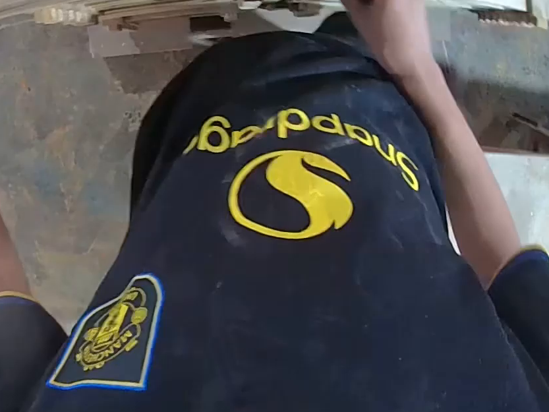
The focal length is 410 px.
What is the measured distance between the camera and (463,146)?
0.37 m

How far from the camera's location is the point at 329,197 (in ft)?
0.78

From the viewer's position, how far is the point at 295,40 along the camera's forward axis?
0.40 metres

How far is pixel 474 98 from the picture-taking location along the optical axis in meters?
1.43

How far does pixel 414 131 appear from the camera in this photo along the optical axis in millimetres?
366

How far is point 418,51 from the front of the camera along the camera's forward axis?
1.166 ft

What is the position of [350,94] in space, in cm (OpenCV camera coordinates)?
(6.9, -9.3, 33.9)

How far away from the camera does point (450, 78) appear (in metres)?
1.42

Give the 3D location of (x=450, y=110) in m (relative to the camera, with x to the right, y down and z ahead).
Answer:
(0.182, -0.088, 0.370)

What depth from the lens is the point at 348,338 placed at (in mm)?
171

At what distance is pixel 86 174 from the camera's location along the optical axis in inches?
55.30

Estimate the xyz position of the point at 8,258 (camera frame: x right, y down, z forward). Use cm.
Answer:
(-27.7, 6.0, 35.9)
